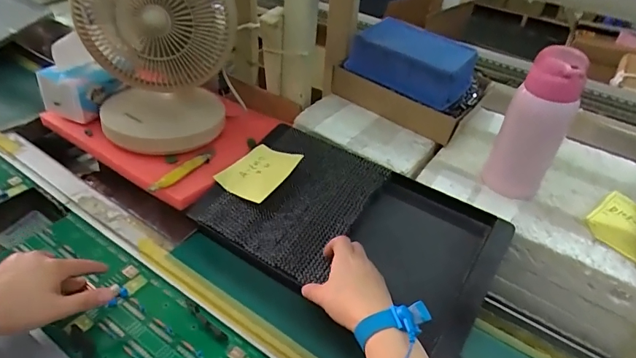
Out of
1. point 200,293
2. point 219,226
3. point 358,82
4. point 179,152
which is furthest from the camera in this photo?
point 358,82

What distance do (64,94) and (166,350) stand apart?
0.427m

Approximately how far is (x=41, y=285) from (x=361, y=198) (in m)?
0.377

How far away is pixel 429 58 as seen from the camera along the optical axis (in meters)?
0.675

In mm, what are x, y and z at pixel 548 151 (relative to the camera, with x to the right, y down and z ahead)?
(316, -38, 576)

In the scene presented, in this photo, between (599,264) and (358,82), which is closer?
(599,264)

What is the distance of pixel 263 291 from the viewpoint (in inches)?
20.01

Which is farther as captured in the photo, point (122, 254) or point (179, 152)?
point (179, 152)

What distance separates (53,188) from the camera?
1.973 feet

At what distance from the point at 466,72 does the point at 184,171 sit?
473mm

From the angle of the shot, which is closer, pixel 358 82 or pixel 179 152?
pixel 179 152

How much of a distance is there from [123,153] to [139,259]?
18.4 cm

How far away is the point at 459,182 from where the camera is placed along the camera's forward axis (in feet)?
2.043

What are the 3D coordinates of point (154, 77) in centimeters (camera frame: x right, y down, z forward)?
(-23.6, -14.7, 60.7)

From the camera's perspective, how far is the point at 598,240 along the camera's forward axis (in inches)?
21.96

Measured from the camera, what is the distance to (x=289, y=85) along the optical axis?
80.4 centimetres

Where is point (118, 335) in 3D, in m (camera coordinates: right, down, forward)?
(-0.218, 0.171, 0.460)

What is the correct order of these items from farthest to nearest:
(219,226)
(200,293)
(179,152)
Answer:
(179,152)
(219,226)
(200,293)

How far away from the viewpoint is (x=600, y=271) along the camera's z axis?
517 millimetres

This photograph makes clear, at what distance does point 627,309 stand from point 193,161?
60.1cm

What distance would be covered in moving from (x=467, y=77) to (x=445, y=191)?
0.738 ft

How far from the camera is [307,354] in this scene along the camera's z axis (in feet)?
1.461

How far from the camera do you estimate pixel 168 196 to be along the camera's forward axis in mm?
573
